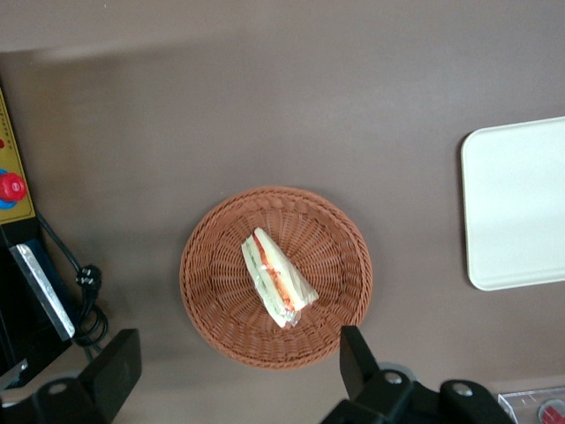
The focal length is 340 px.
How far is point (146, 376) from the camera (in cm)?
61.1
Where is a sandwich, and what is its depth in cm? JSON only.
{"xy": [275, 279], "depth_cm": 47.8}
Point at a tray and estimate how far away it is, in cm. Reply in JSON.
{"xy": [516, 203], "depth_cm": 55.2}
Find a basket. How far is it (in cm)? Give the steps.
Position in the image: (213, 309)
Opposite edges: (212, 345), (338, 209)
Size in the image = sqrt((338 - 212)^2 + (345 - 209)^2) = 185 px
Physical size ≈ 29.2 cm
Depth = focal length * physical size / size in the image = 340 * 29.2 / 185 = 53.7 cm
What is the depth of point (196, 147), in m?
0.546
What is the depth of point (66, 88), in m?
0.534
